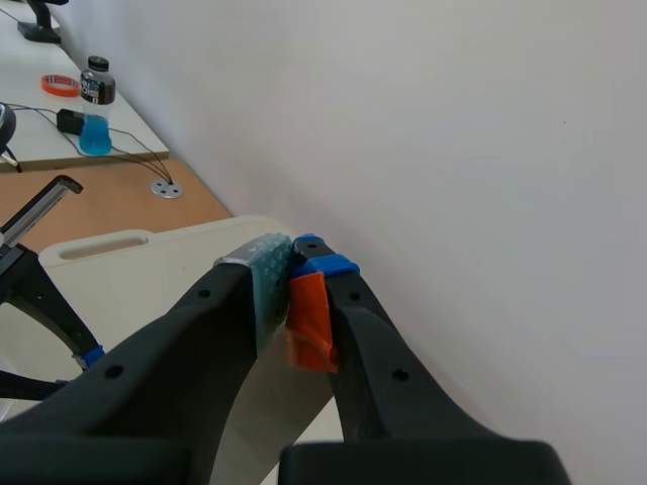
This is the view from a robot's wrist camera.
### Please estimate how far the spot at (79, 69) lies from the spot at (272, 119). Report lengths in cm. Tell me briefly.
89.8cm or so.

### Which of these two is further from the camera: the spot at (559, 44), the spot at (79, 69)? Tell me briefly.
I think the spot at (79, 69).

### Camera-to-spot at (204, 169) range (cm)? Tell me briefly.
Close to 100.7cm.

